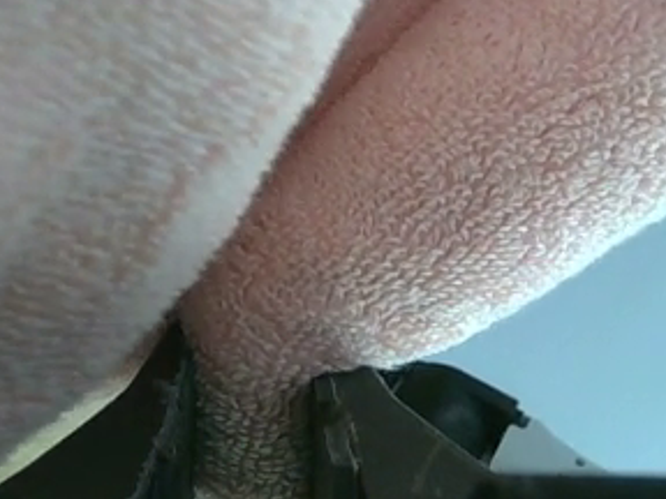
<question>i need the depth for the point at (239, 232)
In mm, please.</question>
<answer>127</answer>
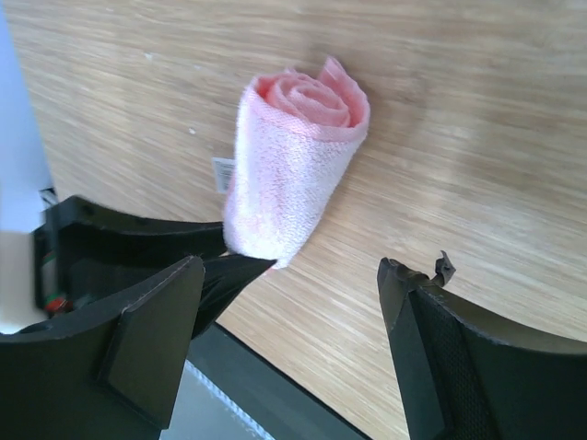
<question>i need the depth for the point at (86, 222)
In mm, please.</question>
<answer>191</answer>
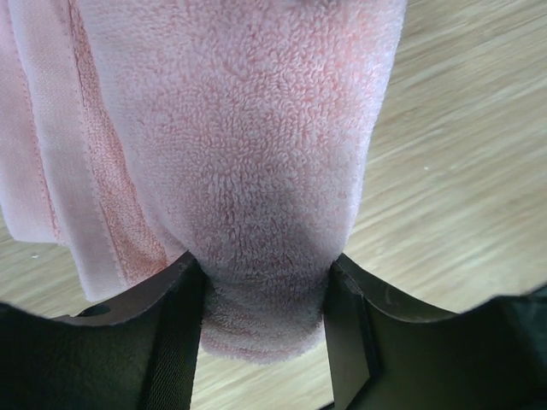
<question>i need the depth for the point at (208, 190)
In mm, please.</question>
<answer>93</answer>
